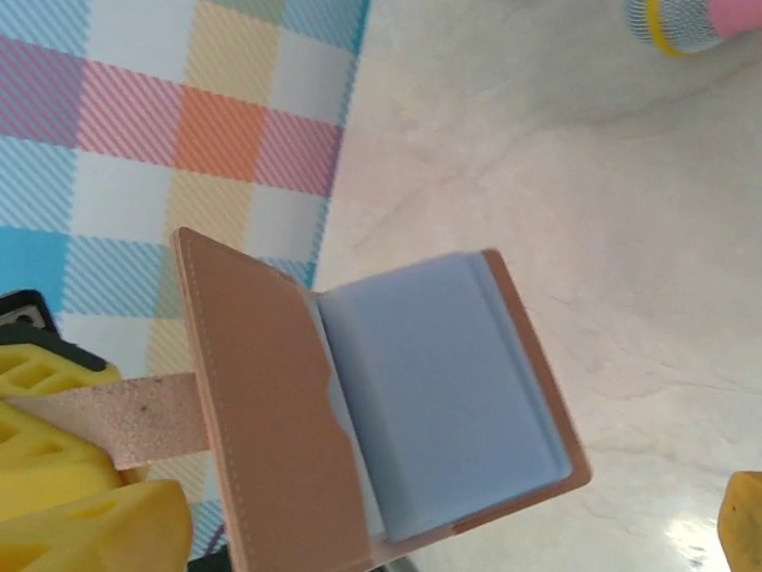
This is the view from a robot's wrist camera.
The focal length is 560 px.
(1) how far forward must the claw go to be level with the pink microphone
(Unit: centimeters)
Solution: around 19.2 cm
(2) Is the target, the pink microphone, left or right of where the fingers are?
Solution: right
